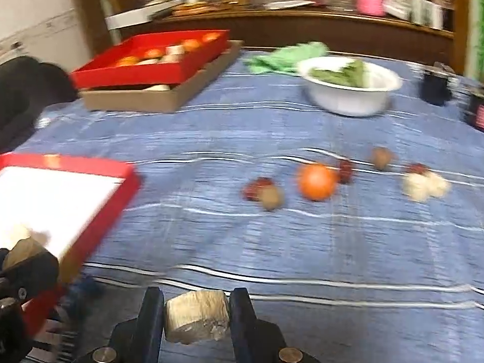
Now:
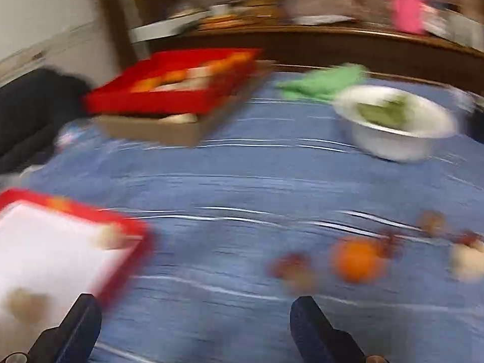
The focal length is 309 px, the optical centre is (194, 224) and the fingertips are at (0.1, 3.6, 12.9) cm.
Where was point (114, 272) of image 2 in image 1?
[104, 207]
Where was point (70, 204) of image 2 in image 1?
[62, 159]
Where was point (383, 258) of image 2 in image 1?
[342, 184]
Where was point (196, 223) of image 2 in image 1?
[175, 165]
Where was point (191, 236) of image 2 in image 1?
[170, 174]
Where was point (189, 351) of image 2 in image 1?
[173, 258]
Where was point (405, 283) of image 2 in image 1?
[362, 202]
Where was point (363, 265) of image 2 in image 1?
[324, 188]
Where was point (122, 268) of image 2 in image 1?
[111, 203]
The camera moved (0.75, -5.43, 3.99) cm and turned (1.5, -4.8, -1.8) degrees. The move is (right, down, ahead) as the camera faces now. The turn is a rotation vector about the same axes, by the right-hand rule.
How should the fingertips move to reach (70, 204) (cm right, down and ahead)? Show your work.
In image 1: (62, 159)
Lens distortion: too large to triangulate
Estimated depth ≈ 32.5 cm
Right of the camera ≈ -13.8 cm
Down from the camera ≈ -2.1 cm
From the fingertips = (right, down, depth) - fingertips = (-13.8, -2.1, 32.5) - (0.1, 3.6, 12.9) = (-13.9, -5.7, 19.6) cm
Between the fingers? no
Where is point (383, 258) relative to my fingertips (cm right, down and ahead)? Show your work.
In image 1: (342, 184)
Lens distortion: too large to triangulate
Estimated depth ≈ 21.5 cm
Right of the camera ≈ 15.3 cm
Down from the camera ≈ 2.8 cm
From the fingertips = (right, down, depth) - fingertips = (15.3, 2.8, 21.5) - (0.1, 3.6, 12.9) = (15.2, -0.8, 8.6) cm
Between the fingers? no
